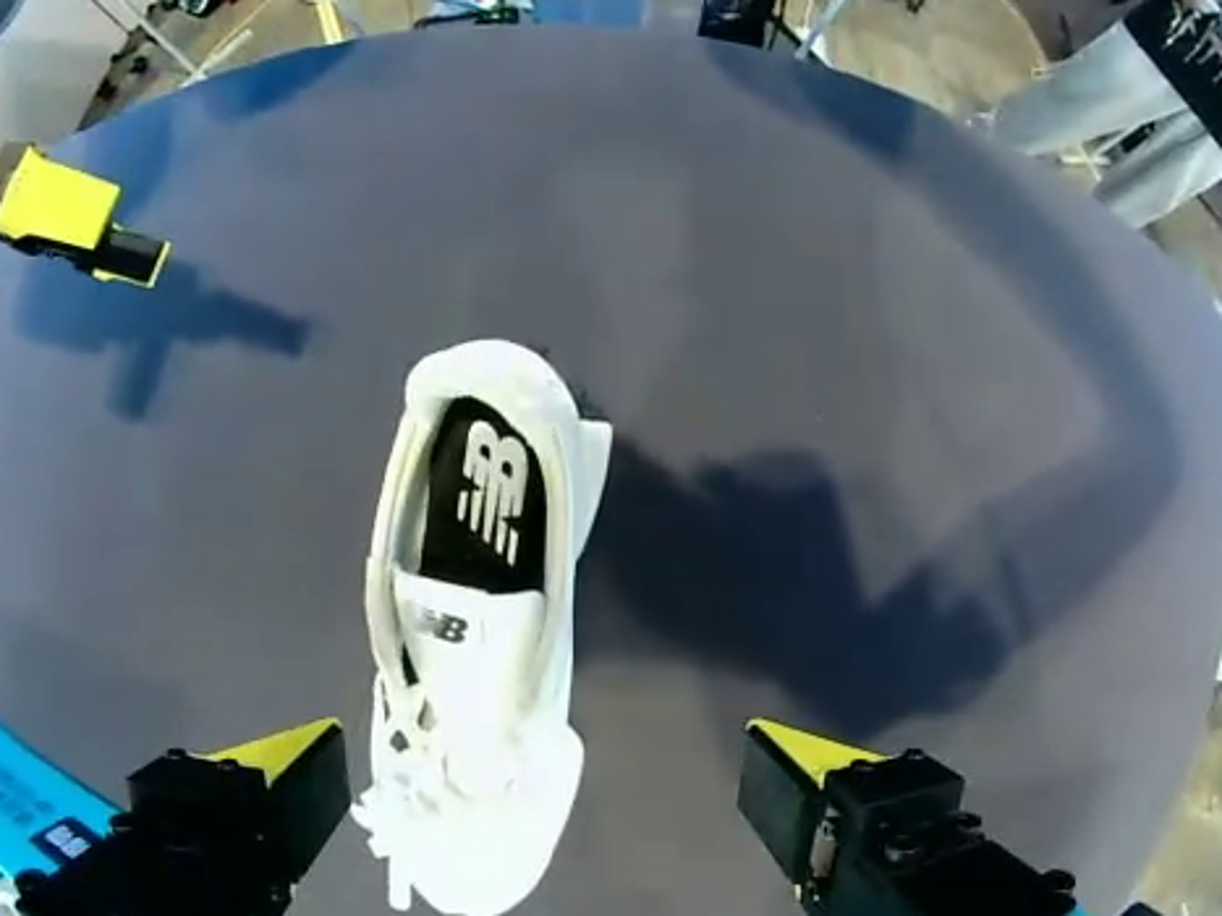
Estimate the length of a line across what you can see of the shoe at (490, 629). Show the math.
Actual size: about 7.5 cm
Opposite edges: (367, 619), (571, 637)
Size in pixels = sqrt((571 - 367)^2 + (637 - 619)^2) = 205 px
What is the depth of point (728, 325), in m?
0.274
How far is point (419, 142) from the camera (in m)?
0.286
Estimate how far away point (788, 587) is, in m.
0.274
